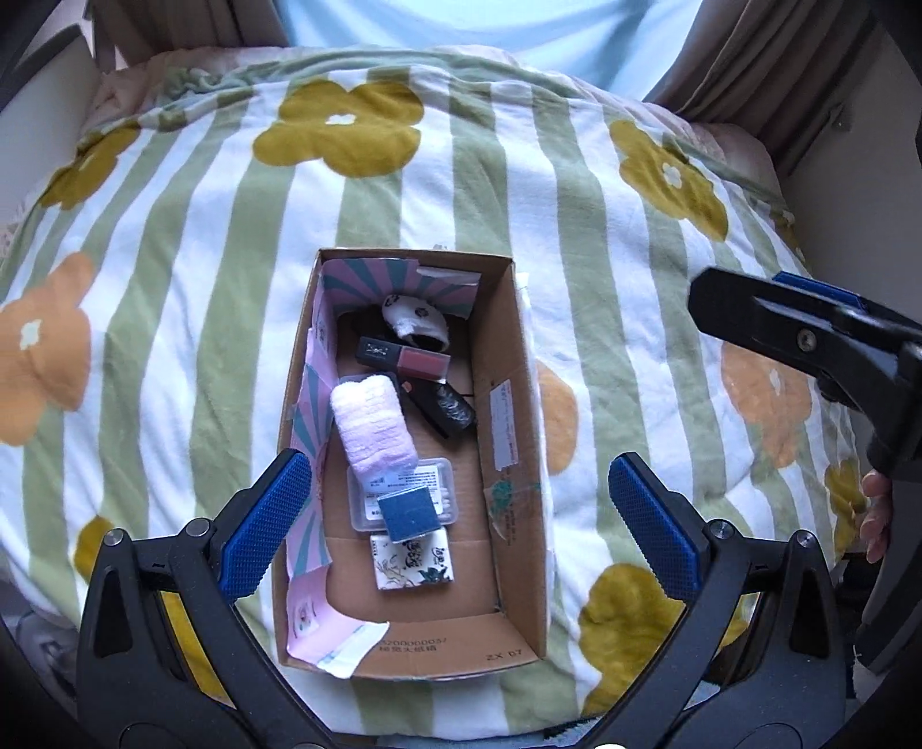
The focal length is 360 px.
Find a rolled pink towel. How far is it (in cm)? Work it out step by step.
Position in the image: (375, 424)
Edges: (357, 382), (388, 473)
Size in pixels = √((388 - 357)² + (473 - 382)²) = 96 px
Physical size ≈ 7.3 cm
Distance = focal length · physical size / size in pixels = 360 · 7.3 / 96 = 27.4 cm
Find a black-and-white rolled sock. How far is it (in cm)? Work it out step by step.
Position in the image: (415, 320)
Edges: (381, 312), (448, 331)
Size in pixels = √((448 - 381)² + (331 - 312)²) = 70 px
Physical size ≈ 6.3 cm
Distance = focal length · physical size / size in pixels = 360 · 6.3 / 70 = 32.4 cm
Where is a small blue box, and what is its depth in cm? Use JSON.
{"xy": [408, 513], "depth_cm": 23.5}
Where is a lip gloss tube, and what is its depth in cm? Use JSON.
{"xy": [404, 356], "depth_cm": 30.2}
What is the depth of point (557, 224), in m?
0.429
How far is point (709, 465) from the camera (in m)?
0.384
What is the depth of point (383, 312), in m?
0.318
